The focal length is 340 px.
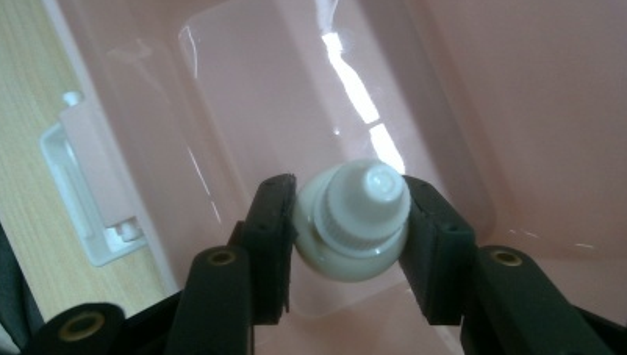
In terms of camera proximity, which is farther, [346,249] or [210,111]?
[210,111]

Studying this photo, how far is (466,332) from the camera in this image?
0.237 feet

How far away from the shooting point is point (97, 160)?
84mm

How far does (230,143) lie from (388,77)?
0.108m

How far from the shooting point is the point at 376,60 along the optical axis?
0.216 metres

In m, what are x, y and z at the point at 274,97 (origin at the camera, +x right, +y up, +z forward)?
(-0.025, 0.050, 0.214)

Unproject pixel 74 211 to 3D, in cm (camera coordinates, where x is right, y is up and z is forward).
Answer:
(-7.6, -1.1, 10.6)

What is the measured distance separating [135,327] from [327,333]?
173mm

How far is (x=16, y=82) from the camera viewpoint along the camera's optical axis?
0.208 m

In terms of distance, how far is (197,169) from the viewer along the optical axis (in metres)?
0.205

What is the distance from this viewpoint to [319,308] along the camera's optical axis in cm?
21.5

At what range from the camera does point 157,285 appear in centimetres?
21.1

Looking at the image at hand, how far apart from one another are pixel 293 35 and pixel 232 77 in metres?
0.047

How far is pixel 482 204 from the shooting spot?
0.216m

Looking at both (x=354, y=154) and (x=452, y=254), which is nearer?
(x=452, y=254)

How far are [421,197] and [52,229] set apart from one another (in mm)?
227

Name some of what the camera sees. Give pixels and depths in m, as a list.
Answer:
- small white bottle (355,221): 0.075 m
